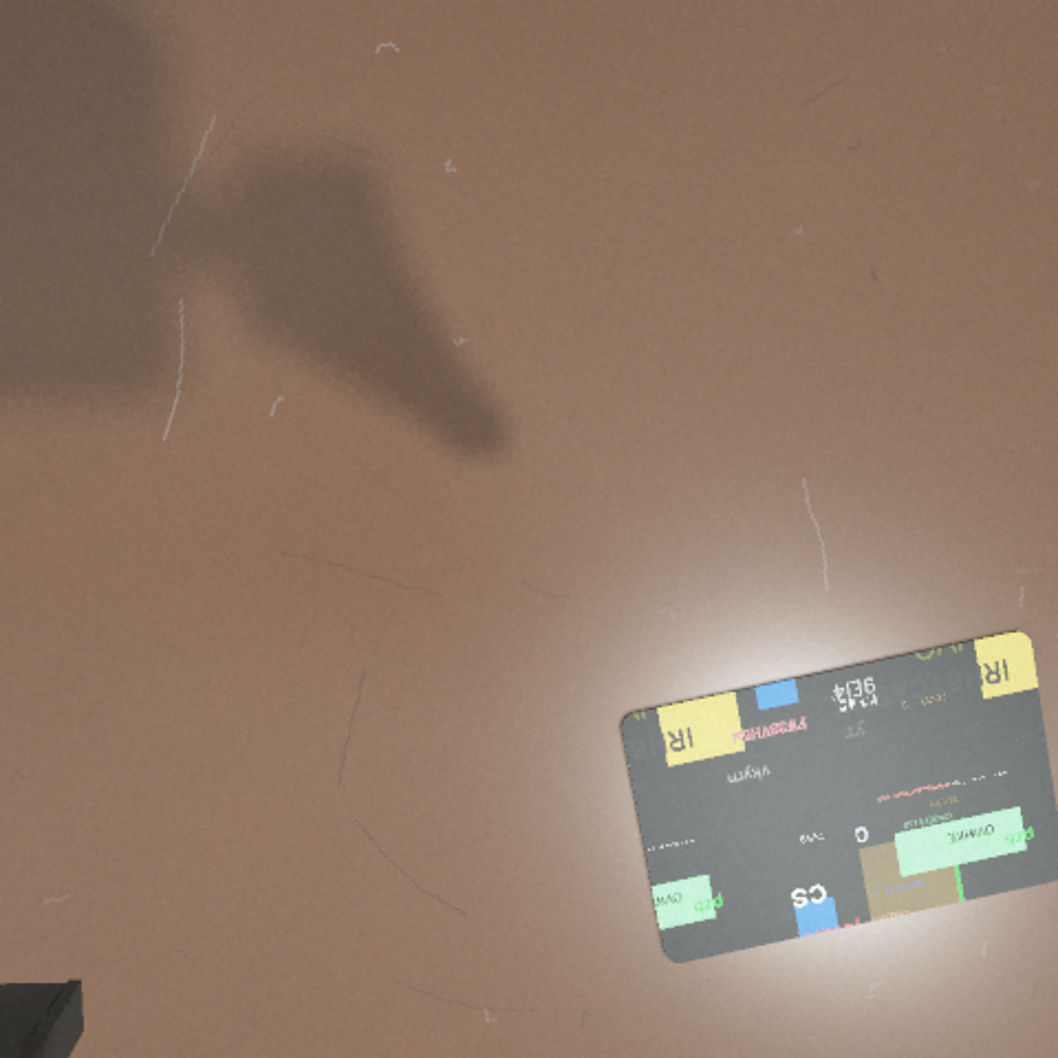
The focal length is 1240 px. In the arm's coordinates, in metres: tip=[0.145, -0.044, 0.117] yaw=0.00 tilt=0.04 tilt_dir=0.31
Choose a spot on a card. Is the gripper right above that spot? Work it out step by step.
Card: at (845, 796)
Where the gripper would land: (488, 713)
Gap right in the image ≈ 0.073 m
Gap up in the image ≈ -0.019 m
Image right, in the arm's axes = (cos(yaw), sin(yaw)) = (cos(0.00), sin(0.00)) = (1.000, 0.000)
Image up, in the arm's axes = (-sin(yaw), cos(yaw)) = (0.000, 1.000)
Move = gap right × image right + gap up × image up = 0.073 × (1.000, 0.000) + (-0.019) × (0.000, 1.000) = (0.073, -0.019) m
Target = tip + move = (0.145, -0.044) + (0.073, -0.019) = (0.218, -0.063) m
Distance to move = √(0.073² + (-0.019)²) = 0.075 m
Lined up (within 0.02 m)? 0.075 ≥ 0.02, so no
